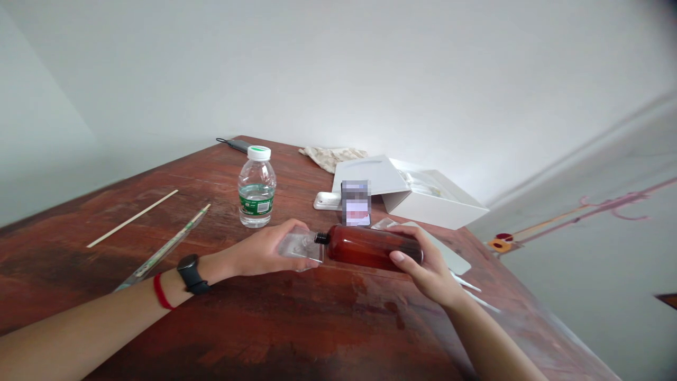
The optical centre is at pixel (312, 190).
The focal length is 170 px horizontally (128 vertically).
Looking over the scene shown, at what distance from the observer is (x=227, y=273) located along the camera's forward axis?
21.8cm

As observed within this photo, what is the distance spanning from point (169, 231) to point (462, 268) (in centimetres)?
59.4

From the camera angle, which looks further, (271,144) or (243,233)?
(271,144)

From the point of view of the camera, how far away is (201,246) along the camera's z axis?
29.5 centimetres

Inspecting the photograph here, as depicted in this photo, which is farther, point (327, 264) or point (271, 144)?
point (271, 144)

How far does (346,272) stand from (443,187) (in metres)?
0.539

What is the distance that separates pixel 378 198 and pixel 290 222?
396 mm

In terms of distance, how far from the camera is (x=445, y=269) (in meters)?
0.216

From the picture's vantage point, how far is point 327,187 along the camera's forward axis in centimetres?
56.8

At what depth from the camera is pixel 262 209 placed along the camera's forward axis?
0.308 m

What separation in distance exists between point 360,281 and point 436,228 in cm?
34.3

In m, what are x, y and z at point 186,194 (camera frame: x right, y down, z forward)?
(-0.305, 0.014, 0.400)

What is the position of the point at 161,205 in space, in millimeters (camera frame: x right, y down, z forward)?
(-322, 45, 352)

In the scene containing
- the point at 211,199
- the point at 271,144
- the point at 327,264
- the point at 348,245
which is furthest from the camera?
the point at 271,144

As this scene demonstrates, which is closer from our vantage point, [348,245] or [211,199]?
[348,245]

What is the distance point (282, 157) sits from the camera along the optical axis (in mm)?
735

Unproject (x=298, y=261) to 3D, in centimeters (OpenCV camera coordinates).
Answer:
(-2.1, 13.4, 23.4)

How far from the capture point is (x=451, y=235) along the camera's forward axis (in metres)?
0.470

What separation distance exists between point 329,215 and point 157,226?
1.172 ft

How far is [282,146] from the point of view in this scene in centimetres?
86.2

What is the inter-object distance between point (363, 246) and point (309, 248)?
0.306 ft

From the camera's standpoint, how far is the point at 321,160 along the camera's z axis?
728mm

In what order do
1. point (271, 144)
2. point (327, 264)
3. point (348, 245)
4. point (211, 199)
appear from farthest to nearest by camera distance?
point (271, 144)
point (211, 199)
point (327, 264)
point (348, 245)
